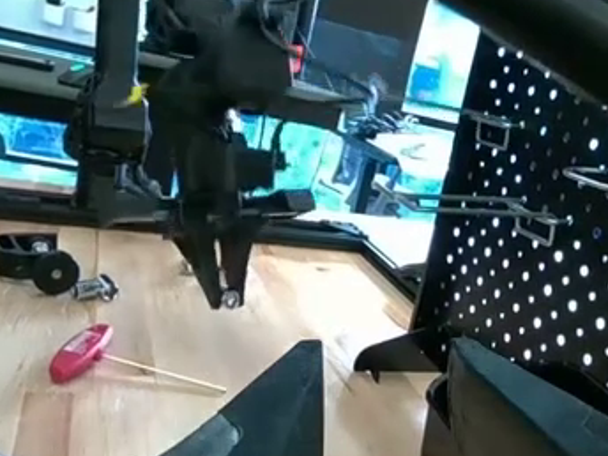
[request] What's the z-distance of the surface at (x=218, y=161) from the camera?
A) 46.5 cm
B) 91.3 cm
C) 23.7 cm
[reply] A
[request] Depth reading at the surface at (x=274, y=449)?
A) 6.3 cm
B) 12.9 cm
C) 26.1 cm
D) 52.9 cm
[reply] A
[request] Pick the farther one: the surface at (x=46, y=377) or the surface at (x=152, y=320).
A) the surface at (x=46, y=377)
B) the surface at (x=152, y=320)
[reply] B
